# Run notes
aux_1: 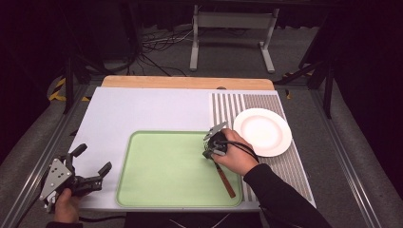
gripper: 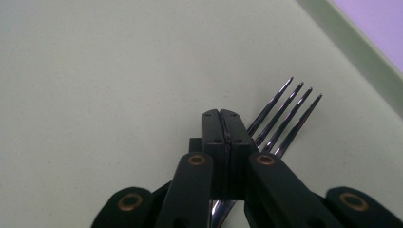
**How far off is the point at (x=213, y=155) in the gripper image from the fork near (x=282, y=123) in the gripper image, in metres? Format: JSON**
{"value_m": 0.066}

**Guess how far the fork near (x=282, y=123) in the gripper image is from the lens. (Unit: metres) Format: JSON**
{"value_m": 0.125}

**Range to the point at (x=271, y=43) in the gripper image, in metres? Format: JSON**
{"value_m": 0.139}

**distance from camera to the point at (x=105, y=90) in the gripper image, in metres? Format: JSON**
{"value_m": 0.137}

